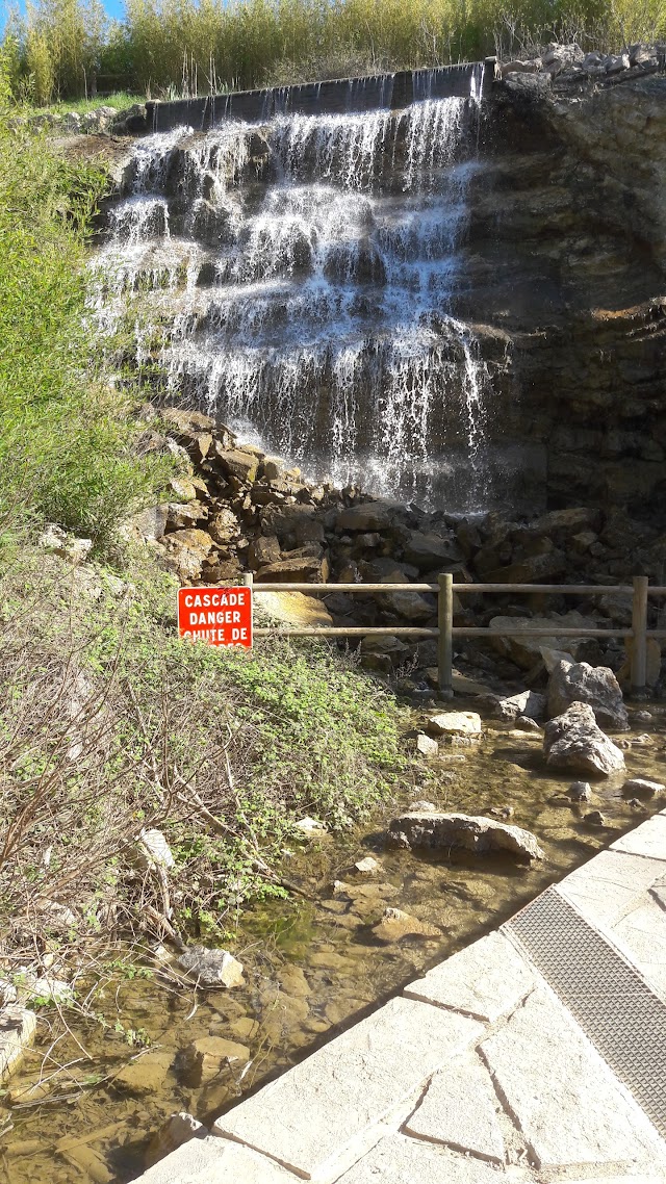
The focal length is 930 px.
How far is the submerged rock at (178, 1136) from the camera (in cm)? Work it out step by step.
Opposite edges: (144, 1164), (206, 1127)
Real span ~ 18.0 cm
Span in the image = sqrt((206 - 144)**2 + (1164 - 1127)**2) = 72 px
Distance from the camera = focal length * real span / span in the image = 930 * 18.0 / 72 = 232.5 cm
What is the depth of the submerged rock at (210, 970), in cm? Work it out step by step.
Opposite edges: (178, 966), (242, 967)
Real span ~ 22.0 cm
Span in the image = sqrt((242 - 178)**2 + (967 - 966)**2) = 64 px
Distance from the camera = focal length * real span / span in the image = 930 * 22.0 / 64 = 319.7 cm
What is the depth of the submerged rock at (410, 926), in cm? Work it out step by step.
Opposite edges: (385, 910), (439, 936)
Real span ~ 23.1 cm
Span in the image = sqrt((439 - 385)**2 + (936 - 910)**2) = 60 px
Distance from the camera = focal length * real span / span in the image = 930 * 23.1 / 60 = 358.1 cm
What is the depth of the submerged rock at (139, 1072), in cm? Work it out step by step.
Opposite edges: (113, 1077), (166, 1077)
Real span ~ 15.3 cm
Span in the image = 166 - 113 = 53 px
Distance from the camera = focal length * real span / span in the image = 930 * 15.3 / 53 = 268.5 cm
